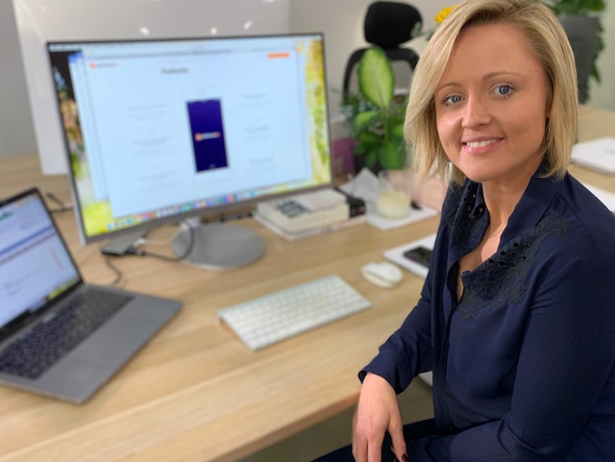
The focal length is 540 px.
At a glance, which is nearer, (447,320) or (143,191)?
(447,320)

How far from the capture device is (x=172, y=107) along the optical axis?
3.78 ft

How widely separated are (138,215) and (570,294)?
86cm

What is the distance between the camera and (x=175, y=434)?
31.7 inches

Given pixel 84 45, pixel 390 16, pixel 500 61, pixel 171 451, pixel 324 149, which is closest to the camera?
pixel 500 61

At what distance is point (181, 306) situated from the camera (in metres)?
1.10

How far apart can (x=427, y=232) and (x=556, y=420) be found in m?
0.76

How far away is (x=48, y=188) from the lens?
167 centimetres

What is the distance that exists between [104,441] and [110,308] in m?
0.33

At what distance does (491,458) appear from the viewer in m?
0.76

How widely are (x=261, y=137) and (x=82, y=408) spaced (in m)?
0.68

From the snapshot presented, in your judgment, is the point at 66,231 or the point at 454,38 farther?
the point at 66,231

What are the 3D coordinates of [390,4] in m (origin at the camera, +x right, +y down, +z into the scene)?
(0.36, -0.98, 2.34)

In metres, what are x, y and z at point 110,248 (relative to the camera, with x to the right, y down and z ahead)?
(-0.47, 0.04, 1.32)

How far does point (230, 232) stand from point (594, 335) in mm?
953

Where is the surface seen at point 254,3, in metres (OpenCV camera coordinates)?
(-0.14, -0.62, 1.49)

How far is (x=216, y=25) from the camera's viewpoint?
145cm

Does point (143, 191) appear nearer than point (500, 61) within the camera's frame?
No

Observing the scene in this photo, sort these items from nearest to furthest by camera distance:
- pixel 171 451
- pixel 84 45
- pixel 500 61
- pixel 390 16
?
pixel 500 61, pixel 171 451, pixel 84 45, pixel 390 16

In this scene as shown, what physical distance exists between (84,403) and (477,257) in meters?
0.66

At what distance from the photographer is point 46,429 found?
0.82 metres

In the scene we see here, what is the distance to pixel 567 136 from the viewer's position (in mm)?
696

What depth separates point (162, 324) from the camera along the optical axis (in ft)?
3.43
